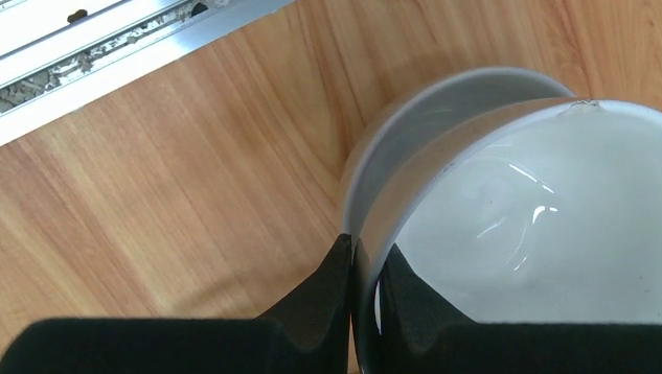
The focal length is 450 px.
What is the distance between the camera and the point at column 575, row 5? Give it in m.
0.218 metres.
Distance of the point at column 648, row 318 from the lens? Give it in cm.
14.4 centimetres.
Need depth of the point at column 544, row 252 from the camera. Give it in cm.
17.0 centimetres.
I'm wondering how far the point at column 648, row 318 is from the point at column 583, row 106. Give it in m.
0.087 metres.
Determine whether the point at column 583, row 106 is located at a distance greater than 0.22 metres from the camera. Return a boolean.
False
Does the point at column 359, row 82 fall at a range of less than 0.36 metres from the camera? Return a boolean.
True
